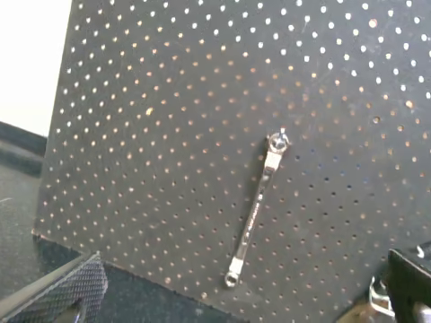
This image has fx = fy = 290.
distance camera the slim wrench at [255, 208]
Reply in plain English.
The slim wrench at [255, 208] sits about 34.2 centimetres away.
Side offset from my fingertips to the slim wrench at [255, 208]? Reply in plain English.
0.6 centimetres right or so.
